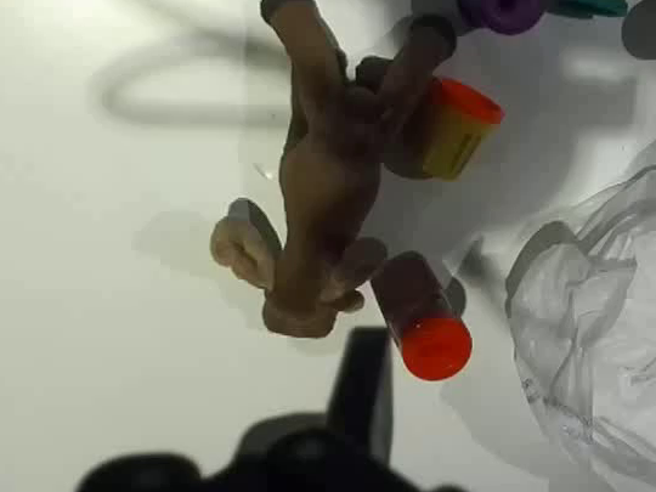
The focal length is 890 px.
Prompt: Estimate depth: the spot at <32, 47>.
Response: roughly 57.1 cm

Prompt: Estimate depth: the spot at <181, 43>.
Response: roughly 57.6 cm

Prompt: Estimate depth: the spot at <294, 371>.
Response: roughly 66.0 cm

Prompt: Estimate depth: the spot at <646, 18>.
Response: roughly 59.0 cm

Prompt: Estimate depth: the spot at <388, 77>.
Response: roughly 55.5 cm

